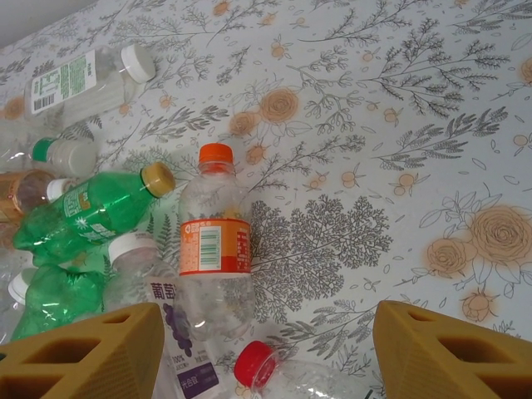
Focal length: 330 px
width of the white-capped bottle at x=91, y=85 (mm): 65
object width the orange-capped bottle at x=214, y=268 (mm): 53
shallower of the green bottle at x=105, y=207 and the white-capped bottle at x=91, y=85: green bottle
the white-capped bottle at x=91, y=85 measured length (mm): 161
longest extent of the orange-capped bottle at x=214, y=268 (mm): 156
